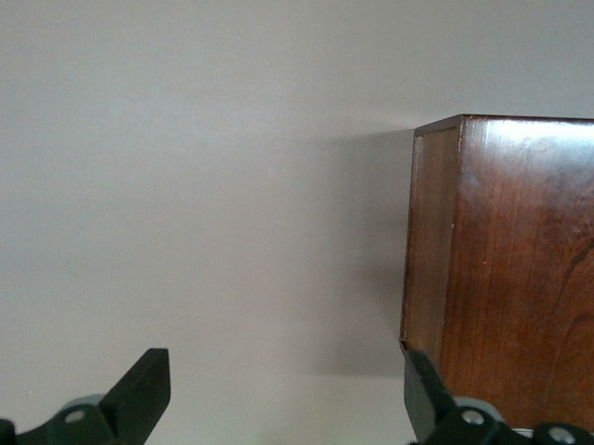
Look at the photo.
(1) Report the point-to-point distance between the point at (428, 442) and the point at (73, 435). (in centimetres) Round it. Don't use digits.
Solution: nine centimetres
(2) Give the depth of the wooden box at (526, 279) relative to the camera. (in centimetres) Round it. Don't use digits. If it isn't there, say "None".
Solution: forty-one centimetres
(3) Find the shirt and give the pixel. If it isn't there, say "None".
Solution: None
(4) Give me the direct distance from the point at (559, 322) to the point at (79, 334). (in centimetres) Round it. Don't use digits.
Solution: seventy-one centimetres
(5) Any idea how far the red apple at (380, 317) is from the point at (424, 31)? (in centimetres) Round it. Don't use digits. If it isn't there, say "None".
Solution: None
